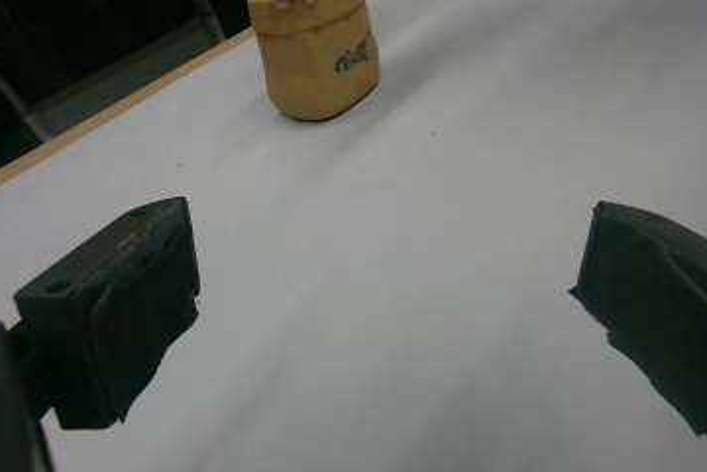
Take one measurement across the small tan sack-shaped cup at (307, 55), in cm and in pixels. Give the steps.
True size ≈ 7.8 cm
Endpoints: (263, 66), (374, 39)
Size in the image = √((374 - 263)² + (66 - 39)²) = 114 px
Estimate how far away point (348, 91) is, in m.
0.29
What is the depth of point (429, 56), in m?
0.34
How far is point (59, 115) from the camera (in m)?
1.44
